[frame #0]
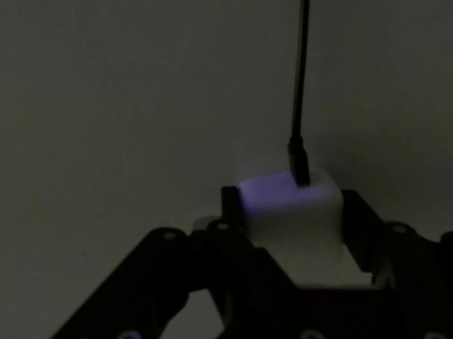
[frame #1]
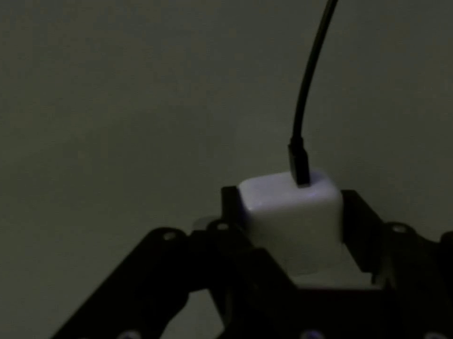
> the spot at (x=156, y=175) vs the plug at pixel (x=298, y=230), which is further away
The spot at (x=156, y=175), by depth.
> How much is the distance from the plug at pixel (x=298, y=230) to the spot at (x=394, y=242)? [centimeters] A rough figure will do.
Straight line: 5 cm.
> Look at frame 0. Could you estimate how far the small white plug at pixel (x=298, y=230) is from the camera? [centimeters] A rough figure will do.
Maybe 15 cm.
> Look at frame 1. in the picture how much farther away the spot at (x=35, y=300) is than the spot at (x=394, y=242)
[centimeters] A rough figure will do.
That's about 15 cm.
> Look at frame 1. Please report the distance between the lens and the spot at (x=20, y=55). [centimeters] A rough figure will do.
The spot at (x=20, y=55) sits about 17 cm away.
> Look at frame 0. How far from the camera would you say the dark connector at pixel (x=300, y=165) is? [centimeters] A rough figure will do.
Depth: 15 cm.
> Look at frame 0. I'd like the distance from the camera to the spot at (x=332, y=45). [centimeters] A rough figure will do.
That's 14 cm.
